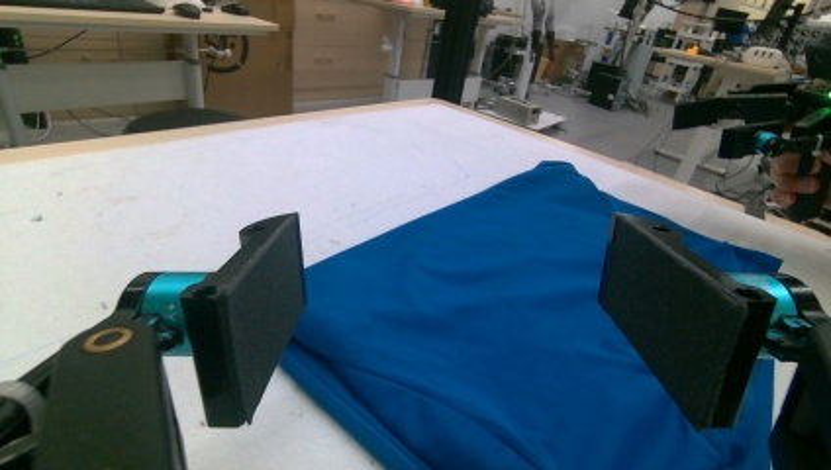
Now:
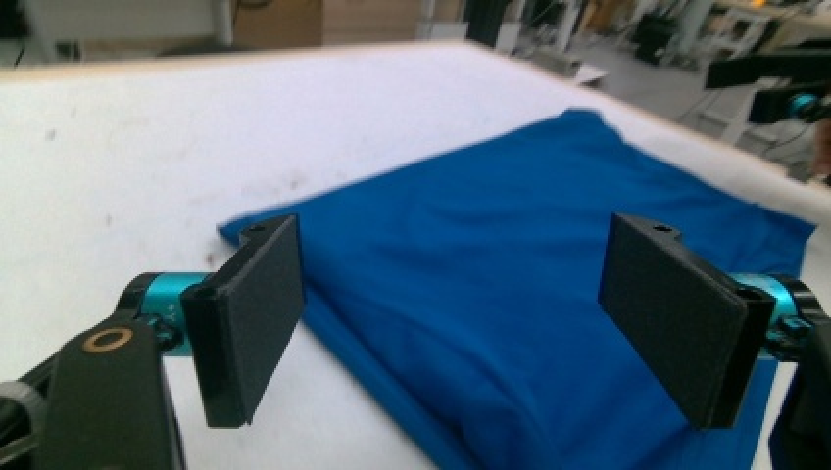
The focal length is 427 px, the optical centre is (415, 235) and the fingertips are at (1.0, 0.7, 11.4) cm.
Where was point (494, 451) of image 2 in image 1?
out of view
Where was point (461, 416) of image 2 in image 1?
out of view
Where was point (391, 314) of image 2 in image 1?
[401, 384]
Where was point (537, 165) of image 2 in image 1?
[521, 218]
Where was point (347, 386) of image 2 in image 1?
[365, 465]
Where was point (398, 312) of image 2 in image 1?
[409, 381]
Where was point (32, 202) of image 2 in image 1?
[22, 293]
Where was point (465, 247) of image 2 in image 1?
[464, 307]
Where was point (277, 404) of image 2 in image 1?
out of view
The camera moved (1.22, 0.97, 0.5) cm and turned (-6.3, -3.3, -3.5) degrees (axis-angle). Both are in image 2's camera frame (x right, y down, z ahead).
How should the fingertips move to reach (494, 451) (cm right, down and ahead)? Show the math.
Match in image 1: out of view, so can't triangulate
Estimated depth ≈ 14.3 cm
Right of the camera = (x − centre x) × depth / focal length = (494 − 415) × 14.3 / 427 = 2.6 cm
Down from the camera = (y − centre y) × depth / focal length = (451 − 235) × 14.3 / 427 = 7.2 cm
Offset = (right, down, depth) − fingertips = (2.6, 7.2, 14.3) − (1.0, 0.7, 11.4) = (1.6, 6.5, 2.9) cm
Between the fingers? no
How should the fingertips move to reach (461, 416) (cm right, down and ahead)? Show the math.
Match in image 1: out of view, so can't triangulate
Estimated depth ≈ 15.2 cm
Right of the camera = (x − centre x) × depth / focal length = (461 − 415) × 15.2 / 427 = 1.6 cm
Down from the camera = (y − centre y) × depth / focal length = (416 − 235) × 15.2 / 427 = 6.4 cm
Offset = (right, down, depth) − fingertips = (1.6, 6.4, 15.2) − (1.0, 0.7, 11.4) = (0.6, 5.7, 3.8) cm
Between the fingers? no
